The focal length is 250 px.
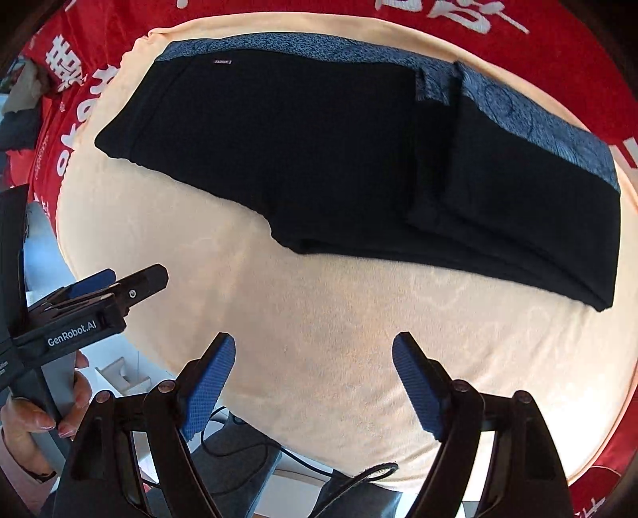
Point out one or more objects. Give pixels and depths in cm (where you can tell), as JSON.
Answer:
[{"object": "blue-grey patterned waistband", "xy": [530, 116]}, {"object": "gray pants", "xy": [239, 454]}, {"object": "white box", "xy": [123, 375], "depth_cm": 93.5}]

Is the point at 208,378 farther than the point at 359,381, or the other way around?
the point at 359,381

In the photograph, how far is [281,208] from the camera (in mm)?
169

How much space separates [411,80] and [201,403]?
0.24m

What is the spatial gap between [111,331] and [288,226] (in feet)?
0.43

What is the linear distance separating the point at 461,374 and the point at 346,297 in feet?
0.38

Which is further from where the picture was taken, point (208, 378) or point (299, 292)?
point (299, 292)

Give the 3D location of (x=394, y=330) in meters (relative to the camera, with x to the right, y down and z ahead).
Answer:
(0.060, 0.043, 0.172)

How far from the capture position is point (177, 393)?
0.07 meters

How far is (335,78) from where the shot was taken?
5.89 inches

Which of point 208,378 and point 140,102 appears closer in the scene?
point 208,378

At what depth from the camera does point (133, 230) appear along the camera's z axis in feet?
0.72

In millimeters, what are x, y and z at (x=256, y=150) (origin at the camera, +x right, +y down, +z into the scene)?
(-44, -93, 167)

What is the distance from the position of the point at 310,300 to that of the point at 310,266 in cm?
2.5

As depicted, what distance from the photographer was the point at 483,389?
0.511 ft

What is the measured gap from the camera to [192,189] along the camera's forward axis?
19.7 cm

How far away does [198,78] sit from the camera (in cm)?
16.2

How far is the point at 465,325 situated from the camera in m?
0.16
